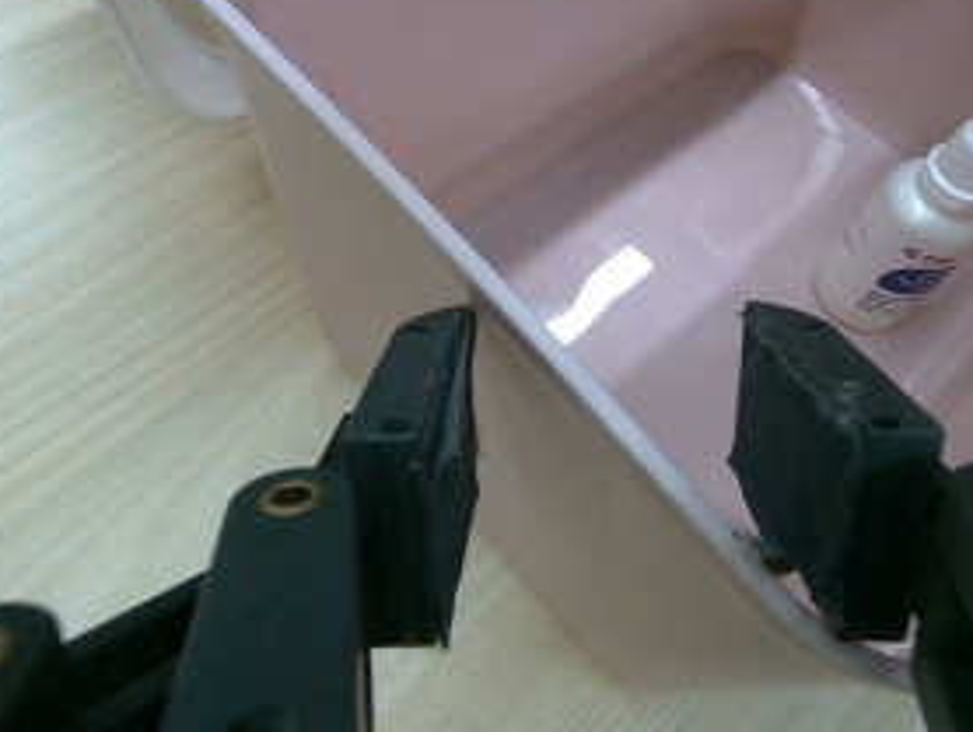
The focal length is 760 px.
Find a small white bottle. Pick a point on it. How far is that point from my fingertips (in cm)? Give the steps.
Where the fingertips would meet: pixel (613, 363), depth ~ 11.4 cm
Small white bottle: pixel (922, 218), depth ~ 20.6 cm
Forward = object depth - fingertip depth = 20.6 - 11.4 = 9.2 cm
Right of the fingertips ~ 9.2 cm
Down from the fingertips ~ -3.3 cm
Straight-line distance = sqrt(forward**2 + right**2 + down**2) = sqrt(9.2**2 + 9.2**2 + (-3.3)**2) = 13.4 cm
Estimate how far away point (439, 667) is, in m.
0.185
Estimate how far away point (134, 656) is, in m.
0.062
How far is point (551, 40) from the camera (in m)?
0.220
